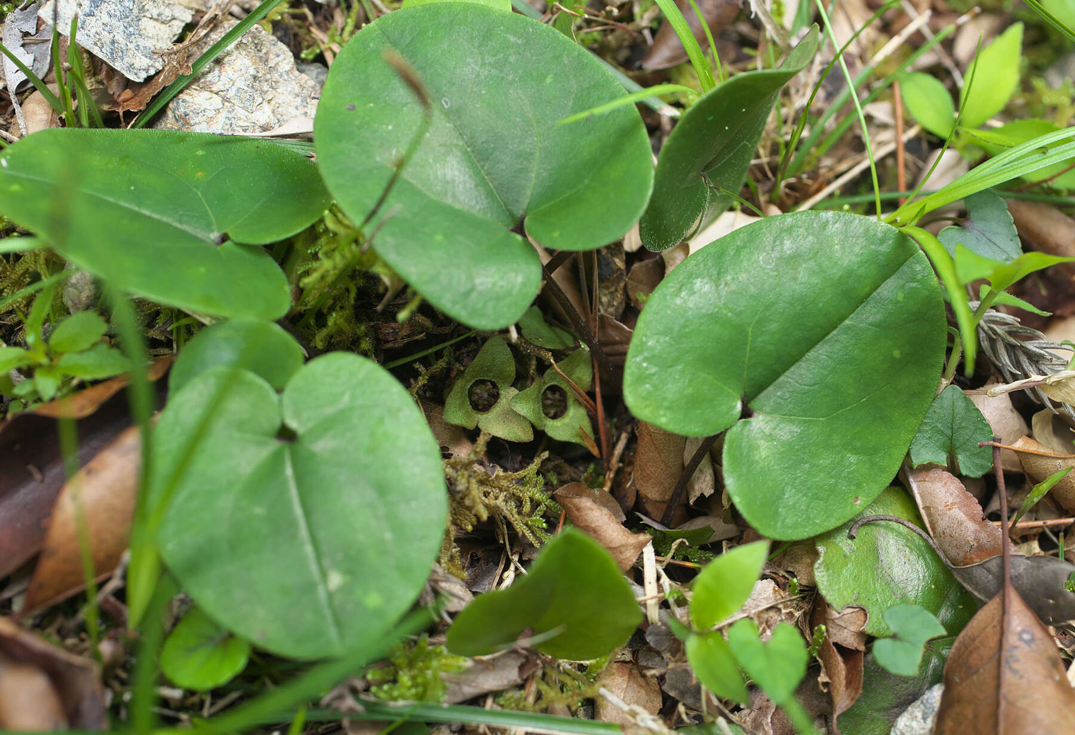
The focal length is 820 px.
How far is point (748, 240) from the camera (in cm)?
17.9
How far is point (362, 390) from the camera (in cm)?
15.2
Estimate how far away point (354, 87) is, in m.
0.168
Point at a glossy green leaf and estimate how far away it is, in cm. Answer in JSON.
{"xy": [795, 363], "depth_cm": 18.1}
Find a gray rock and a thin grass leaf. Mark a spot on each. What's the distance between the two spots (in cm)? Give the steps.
Gray rock: at (243, 88), depth ~ 21.3 cm
Thin grass leaf: at (628, 101), depth ~ 16.6 cm
Offset across the image ~ 9.7 cm
Depth offset = 21.3 - 16.6 = 4.7 cm
Straight-line distance = sqrt(offset across the image**2 + depth offset**2) = sqrt(9.7**2 + 4.7**2) = 10.8 cm
